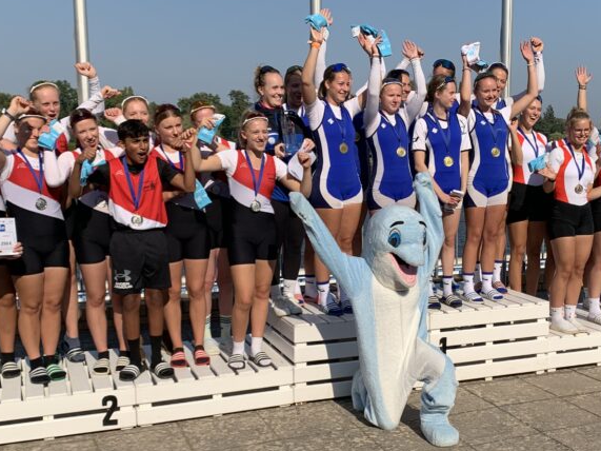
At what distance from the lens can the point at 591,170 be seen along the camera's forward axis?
642cm

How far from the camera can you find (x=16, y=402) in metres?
5.03

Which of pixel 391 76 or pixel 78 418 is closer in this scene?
pixel 78 418

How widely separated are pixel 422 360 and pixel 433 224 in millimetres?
983

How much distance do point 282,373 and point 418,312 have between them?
1.13 meters

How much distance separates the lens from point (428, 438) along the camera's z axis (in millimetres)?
4809

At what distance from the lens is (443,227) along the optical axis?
19.7 ft

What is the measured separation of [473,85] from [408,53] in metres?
0.79

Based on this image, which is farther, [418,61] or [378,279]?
[418,61]

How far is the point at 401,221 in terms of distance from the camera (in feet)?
16.2

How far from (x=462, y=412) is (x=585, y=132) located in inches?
103

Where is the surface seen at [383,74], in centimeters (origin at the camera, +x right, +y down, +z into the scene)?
(64, -114, 602)

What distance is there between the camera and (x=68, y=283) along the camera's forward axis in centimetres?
580

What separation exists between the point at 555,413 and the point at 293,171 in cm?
254

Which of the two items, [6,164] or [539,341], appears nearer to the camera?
[6,164]

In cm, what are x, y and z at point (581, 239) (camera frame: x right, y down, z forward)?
(235, 11, 643)

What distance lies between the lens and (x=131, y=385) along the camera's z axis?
5.31m

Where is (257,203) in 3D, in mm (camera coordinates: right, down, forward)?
(-295, -148, 5577)

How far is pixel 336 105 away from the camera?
6.13m

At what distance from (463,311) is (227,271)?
1.92 metres

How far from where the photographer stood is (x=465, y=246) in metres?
6.64
